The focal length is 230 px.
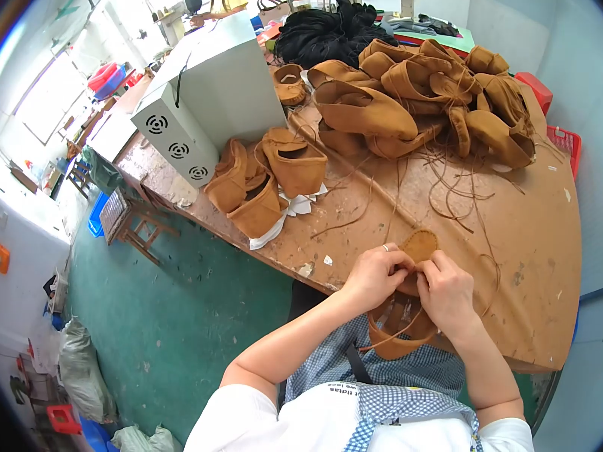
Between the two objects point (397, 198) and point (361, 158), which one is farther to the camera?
point (361, 158)

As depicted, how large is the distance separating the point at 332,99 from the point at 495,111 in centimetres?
46.2

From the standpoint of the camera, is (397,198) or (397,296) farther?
(397,198)

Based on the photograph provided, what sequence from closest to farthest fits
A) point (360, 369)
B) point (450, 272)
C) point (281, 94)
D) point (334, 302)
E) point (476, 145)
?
point (450, 272) < point (334, 302) < point (360, 369) < point (476, 145) < point (281, 94)

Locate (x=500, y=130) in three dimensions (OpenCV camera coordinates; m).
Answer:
(0.443, -0.218, 0.341)

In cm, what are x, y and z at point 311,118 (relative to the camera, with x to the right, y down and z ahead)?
(2.4, -29.6, 59.0)

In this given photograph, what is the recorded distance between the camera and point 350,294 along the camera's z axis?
1.003 ft

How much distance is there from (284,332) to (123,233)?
48.68 inches

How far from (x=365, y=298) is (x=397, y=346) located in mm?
96

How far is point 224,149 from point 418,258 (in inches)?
20.90

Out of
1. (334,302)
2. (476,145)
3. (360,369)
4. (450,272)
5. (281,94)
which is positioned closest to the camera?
(450,272)

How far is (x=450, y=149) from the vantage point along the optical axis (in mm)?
449

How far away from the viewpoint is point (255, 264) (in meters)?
1.193

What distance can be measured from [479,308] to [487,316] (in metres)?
0.025

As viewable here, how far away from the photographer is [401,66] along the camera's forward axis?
37.1 centimetres

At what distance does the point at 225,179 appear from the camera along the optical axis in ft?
1.419

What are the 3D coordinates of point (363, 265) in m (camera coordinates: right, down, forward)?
(0.088, 0.057, 0.321)

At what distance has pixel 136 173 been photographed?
2.307 ft

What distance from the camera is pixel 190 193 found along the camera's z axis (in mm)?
588

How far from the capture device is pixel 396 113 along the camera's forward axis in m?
0.390

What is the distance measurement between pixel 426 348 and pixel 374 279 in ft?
0.923

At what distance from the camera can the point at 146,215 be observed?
4.341ft

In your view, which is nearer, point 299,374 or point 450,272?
point 450,272
